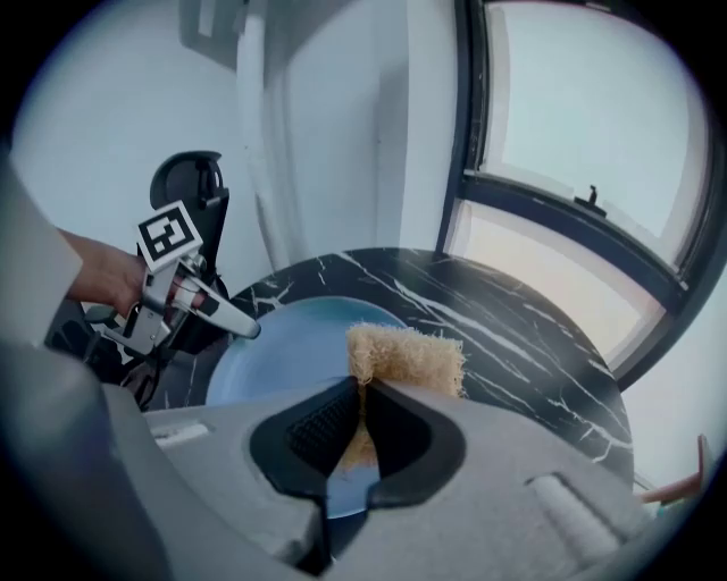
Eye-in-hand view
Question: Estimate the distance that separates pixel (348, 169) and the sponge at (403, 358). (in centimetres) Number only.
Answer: 62.4

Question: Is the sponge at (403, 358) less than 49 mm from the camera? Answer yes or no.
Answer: no

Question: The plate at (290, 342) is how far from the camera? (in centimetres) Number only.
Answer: 22.9

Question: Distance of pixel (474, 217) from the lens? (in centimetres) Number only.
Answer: 56.9

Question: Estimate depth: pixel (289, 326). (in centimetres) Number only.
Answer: 24.0

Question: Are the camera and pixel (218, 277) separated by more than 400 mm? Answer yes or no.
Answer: yes

